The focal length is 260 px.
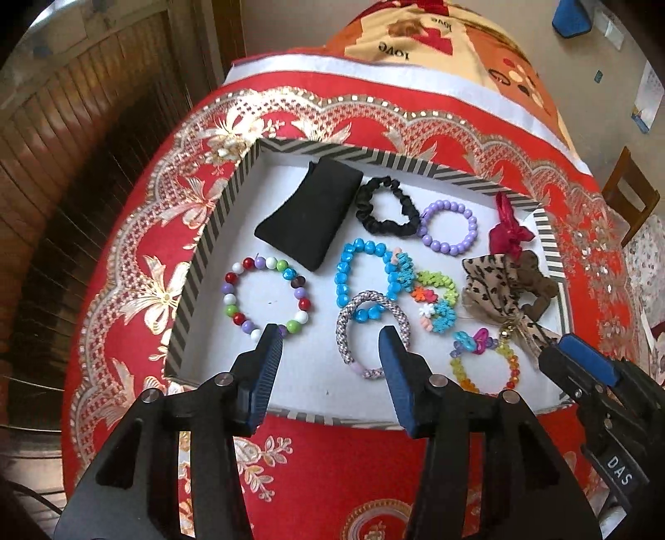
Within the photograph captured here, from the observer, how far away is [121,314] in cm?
17.5

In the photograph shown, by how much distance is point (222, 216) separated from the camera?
19.1cm

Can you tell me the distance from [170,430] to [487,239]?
286mm

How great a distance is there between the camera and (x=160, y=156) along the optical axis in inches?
10.05

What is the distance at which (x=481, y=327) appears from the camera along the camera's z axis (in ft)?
0.62

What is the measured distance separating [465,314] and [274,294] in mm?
157

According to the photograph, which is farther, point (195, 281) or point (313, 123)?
point (313, 123)

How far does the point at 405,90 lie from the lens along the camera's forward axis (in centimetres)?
27.6

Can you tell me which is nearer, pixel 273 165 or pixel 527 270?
pixel 527 270

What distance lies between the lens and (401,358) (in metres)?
0.09

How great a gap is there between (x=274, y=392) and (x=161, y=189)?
0.25 m

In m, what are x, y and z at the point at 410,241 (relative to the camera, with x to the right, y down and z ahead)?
(0.073, -0.027, 0.219)

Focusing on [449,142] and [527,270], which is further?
[449,142]

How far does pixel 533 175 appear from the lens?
27.4 cm

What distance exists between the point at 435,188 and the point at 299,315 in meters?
0.19

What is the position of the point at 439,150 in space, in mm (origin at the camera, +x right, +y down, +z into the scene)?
(134, -149, 267)

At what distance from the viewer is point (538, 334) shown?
0.16 meters
